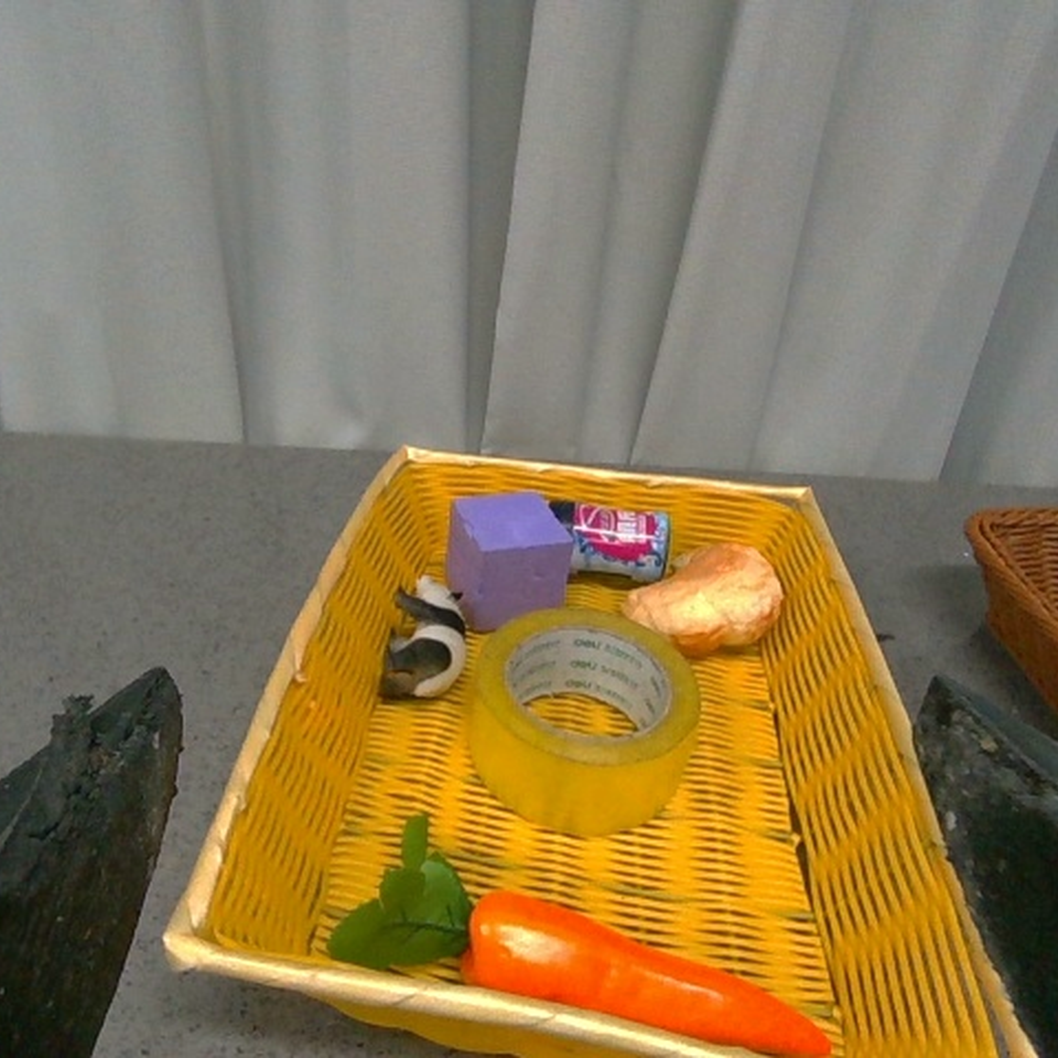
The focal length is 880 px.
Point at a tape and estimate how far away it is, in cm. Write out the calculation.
Position in the image: (576, 783)
Opposite edges: (476, 698), (693, 746)
Size in the image = √((693 − 476)² + (746 − 698)²) = 222 px
Physical size ≈ 10.3 cm
Depth = focal length × physical size / size in the image = 880 × 10.3 / 222 = 40.8 cm
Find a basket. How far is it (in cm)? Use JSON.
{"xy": [792, 869], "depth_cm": 40.4}
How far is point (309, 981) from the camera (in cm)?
28.1
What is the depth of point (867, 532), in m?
0.67
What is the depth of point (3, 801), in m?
0.07
